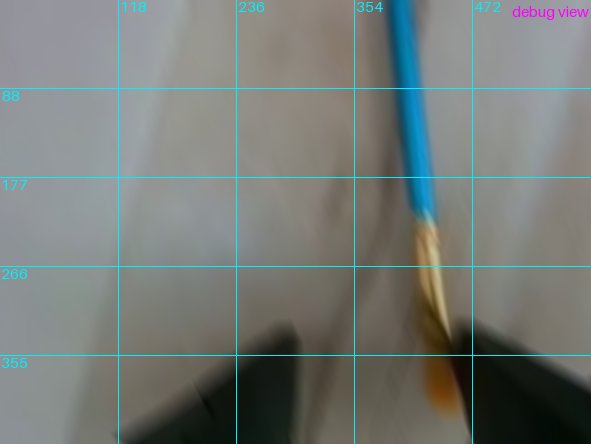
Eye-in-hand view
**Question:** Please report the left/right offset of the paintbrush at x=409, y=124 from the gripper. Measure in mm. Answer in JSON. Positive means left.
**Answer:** {"left_mm": -4}

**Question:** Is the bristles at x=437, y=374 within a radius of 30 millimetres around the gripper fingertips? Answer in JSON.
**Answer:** {"result": true}

